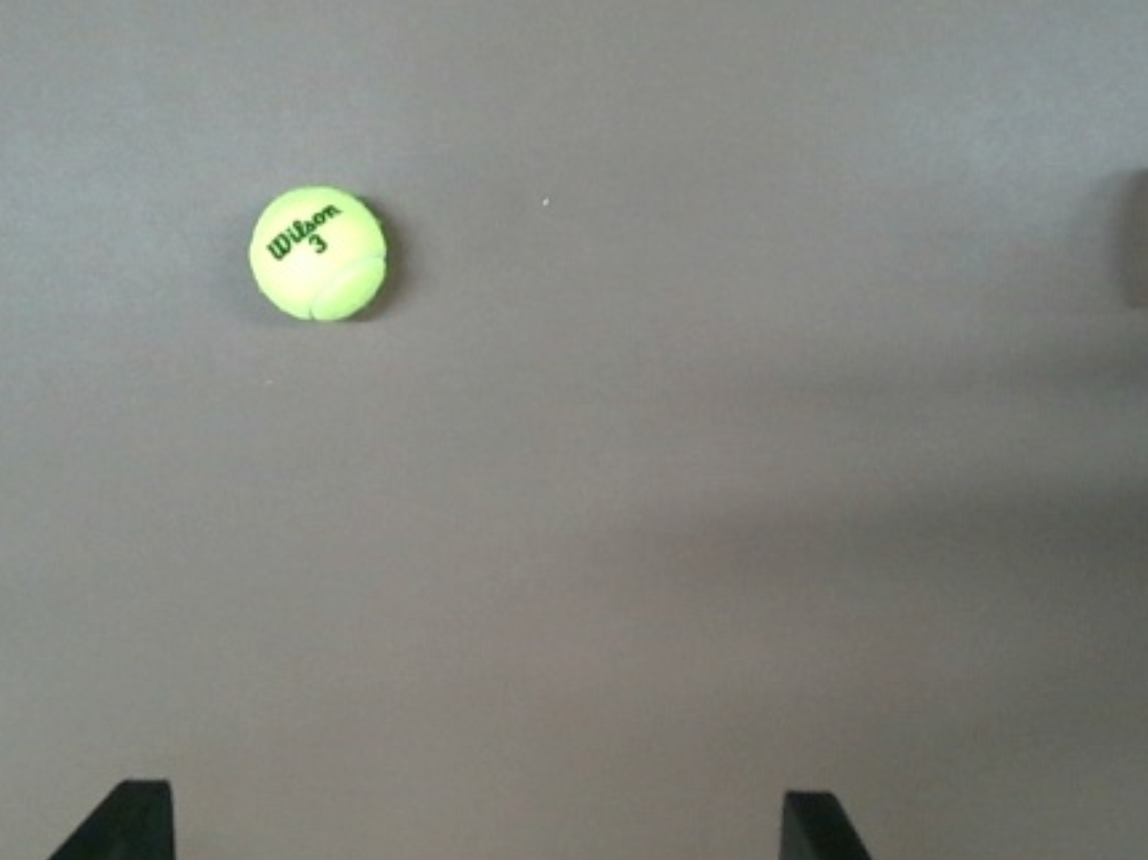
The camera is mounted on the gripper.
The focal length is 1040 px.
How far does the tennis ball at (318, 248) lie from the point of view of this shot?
Approximately 51 cm.
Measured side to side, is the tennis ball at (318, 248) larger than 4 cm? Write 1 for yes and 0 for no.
1
